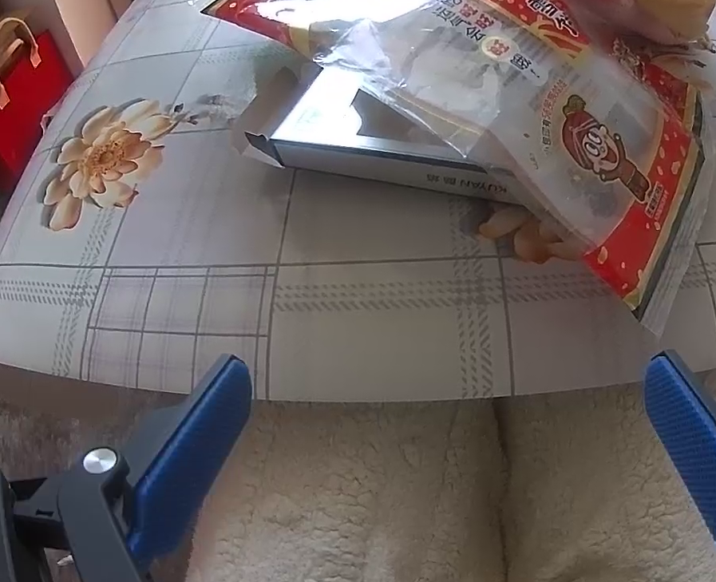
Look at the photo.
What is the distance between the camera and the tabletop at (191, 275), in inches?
8.9
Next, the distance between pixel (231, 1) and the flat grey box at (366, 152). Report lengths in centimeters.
10.2
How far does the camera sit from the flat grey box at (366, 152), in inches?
8.5
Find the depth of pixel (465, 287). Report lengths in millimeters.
206
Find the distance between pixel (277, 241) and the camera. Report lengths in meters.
0.231
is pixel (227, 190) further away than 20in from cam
No.
